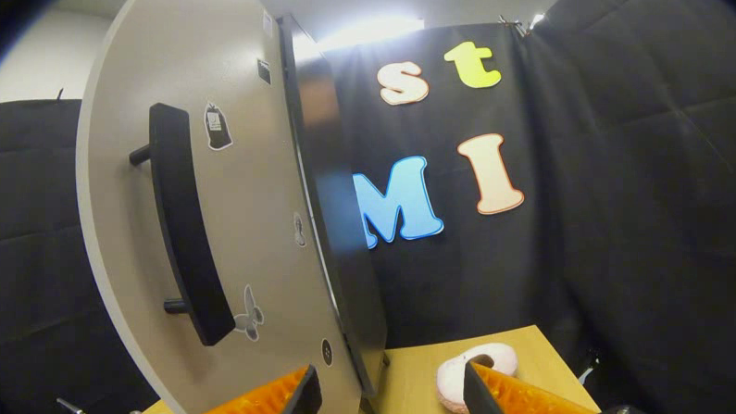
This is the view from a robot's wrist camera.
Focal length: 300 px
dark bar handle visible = yep
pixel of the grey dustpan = grey dustpan not visible
